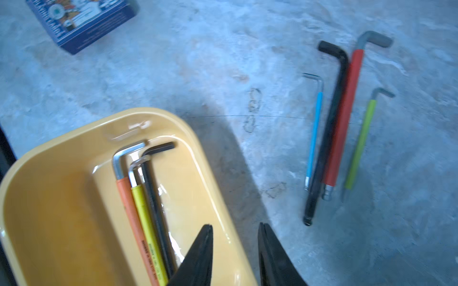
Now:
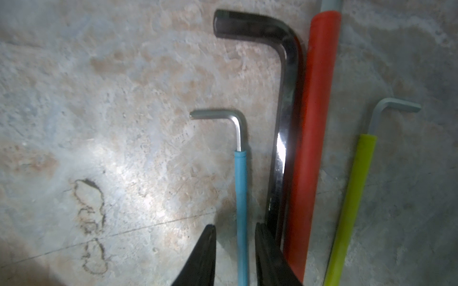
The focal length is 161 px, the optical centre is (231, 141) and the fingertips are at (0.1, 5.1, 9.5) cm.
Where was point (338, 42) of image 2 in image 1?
[362, 63]
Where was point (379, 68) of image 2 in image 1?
[377, 76]
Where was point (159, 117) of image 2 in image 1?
[290, 72]
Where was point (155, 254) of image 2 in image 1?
[274, 130]
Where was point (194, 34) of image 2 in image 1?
[309, 47]
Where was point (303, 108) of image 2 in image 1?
[346, 84]
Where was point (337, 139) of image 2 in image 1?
[359, 101]
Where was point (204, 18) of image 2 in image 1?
[314, 43]
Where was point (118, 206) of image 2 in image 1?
[265, 103]
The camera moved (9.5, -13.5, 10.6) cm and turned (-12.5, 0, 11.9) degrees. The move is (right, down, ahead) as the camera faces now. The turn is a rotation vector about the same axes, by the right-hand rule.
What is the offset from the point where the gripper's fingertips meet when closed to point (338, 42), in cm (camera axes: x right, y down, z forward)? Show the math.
In image 1: (362, 63)
Lens distortion: small, but non-square pixels can throw off triangulation
Depth by eye: about 8.2 cm
Right of the camera: about 5.4 cm
Down from the camera: about -4.7 cm
Offset = (right, down, depth) - fingertips = (5.4, -4.7, 8.2) - (0.1, 5.1, 9.5) = (5.3, -9.8, -1.3) cm
If I closed now, would that point be between the fingertips? no
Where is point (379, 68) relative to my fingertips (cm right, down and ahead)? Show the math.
In image 1: (377, 76)
Lens distortion: small, but non-square pixels can throw off triangulation
Depth by eye: about 9.4 cm
Right of the camera: about 8.6 cm
Down from the camera: about -4.0 cm
Offset = (right, down, depth) - fingertips = (8.6, -4.0, 9.4) - (0.1, 5.1, 9.5) = (8.5, -9.1, -0.1) cm
If I closed now, would that point be between the fingertips? no
